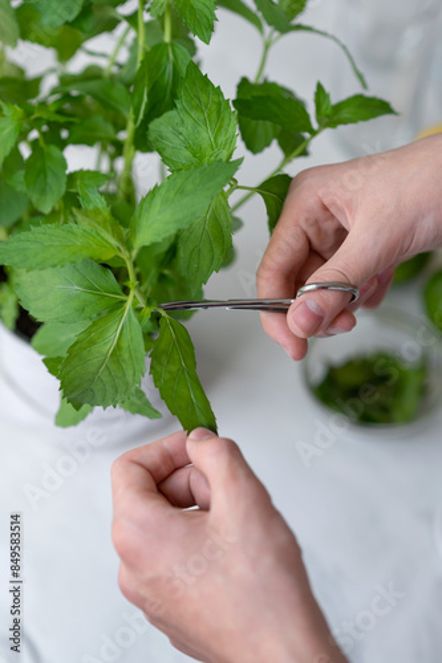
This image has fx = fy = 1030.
### What's the spatial distance between the green mint leaf @ (179, 377) and the green stem @ (128, 155)? (Unit: meters)
0.14 meters.

### 1.2 meters — is the green stem @ (128, 155) closer than that to the camera? Yes or no?
Yes.

### please estimate depth for the green mint leaf @ (179, 377)
(Unit: meters)
0.47 meters.

### the surface at (206, 12) further from lens than the metal scissors
Yes or no?
No.

### What's the camera's distance to the surface at (49, 442)? (Unit: meters)
0.65 meters.

### depth from camera for the surface at (309, 371)
(Unit: meters)
0.67 meters.

